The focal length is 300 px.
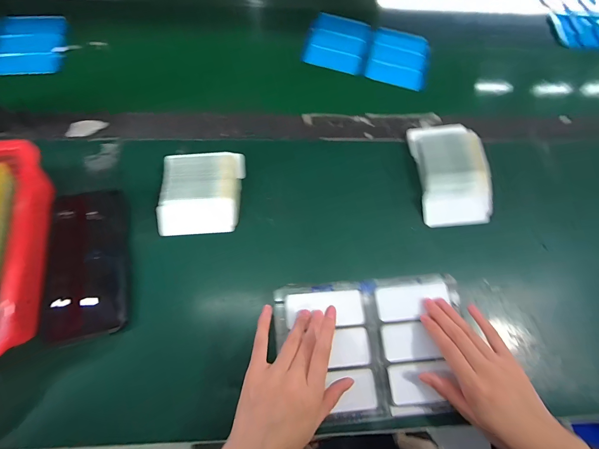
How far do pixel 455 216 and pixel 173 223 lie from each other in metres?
0.350

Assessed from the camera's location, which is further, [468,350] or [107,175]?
[107,175]

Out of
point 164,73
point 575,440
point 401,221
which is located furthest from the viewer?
point 164,73

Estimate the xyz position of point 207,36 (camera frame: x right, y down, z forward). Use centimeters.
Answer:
(-15.9, -32.5, 51.5)

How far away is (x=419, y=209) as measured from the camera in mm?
384

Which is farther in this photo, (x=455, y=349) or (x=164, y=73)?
(x=164, y=73)

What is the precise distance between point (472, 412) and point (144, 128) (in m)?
0.504

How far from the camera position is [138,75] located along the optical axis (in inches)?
18.08

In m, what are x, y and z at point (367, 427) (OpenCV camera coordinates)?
(0.068, 0.203, 0.299)

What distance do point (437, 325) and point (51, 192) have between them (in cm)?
46.4

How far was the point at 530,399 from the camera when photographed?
269 mm

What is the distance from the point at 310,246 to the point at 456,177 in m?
0.209

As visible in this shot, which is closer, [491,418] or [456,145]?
[491,418]

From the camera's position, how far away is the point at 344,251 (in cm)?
38.3

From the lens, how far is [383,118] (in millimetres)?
438

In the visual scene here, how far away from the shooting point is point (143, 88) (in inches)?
18.24

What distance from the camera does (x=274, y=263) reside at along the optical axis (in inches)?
14.53

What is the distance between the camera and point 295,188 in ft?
1.281

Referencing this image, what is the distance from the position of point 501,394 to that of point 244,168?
359 mm

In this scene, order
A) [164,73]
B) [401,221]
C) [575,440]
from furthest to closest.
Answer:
[164,73], [401,221], [575,440]

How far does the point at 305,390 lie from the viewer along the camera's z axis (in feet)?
0.822

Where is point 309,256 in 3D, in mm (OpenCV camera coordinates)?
(12, 41, 378)

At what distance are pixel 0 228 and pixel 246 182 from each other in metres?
0.263
